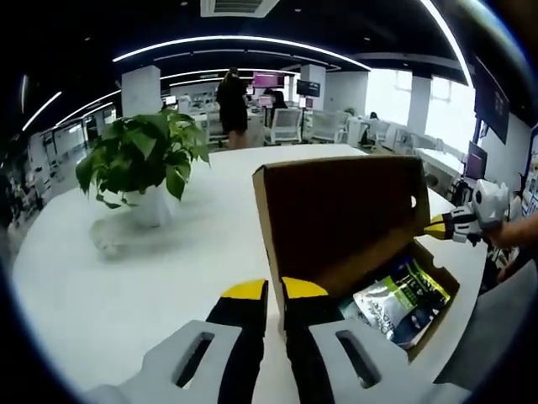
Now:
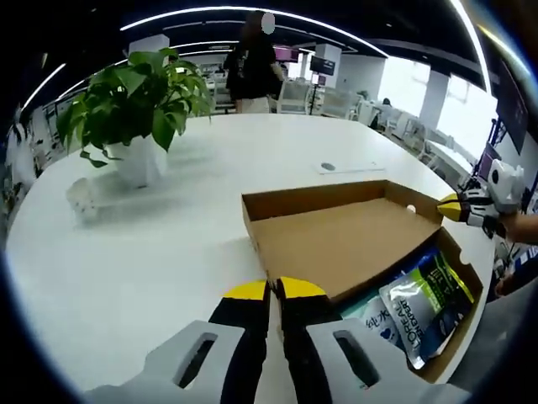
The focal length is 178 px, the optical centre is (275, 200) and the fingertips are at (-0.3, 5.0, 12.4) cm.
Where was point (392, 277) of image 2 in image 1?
[366, 284]
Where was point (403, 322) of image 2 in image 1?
[376, 318]
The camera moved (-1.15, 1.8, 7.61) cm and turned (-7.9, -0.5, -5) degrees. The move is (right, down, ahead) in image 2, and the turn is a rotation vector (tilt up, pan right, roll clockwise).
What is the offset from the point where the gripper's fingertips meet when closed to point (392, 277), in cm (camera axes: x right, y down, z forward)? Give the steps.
In image 1: (366, 284)
Lens distortion: too large to triangulate
Depth by eye ≈ 17.2 cm
Right of the camera ≈ 14.7 cm
Down from the camera ≈ 9.6 cm
Offset = (right, down, depth) - fingertips = (14.7, 9.6, 17.2) - (-0.3, 5.0, 12.4) = (15.0, 4.6, 4.8) cm
Would the fingertips close on that exact spot? no
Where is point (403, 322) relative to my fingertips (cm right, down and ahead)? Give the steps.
In image 1: (376, 318)
Lens distortion: too large to triangulate
Depth by eye ≈ 11.9 cm
Right of the camera ≈ 13.8 cm
Down from the camera ≈ 13.1 cm
Offset = (right, down, depth) - fingertips = (13.8, 13.1, 11.9) - (-0.3, 5.0, 12.4) = (14.1, 8.1, -0.5) cm
Would the fingertips close on that exact spot? no
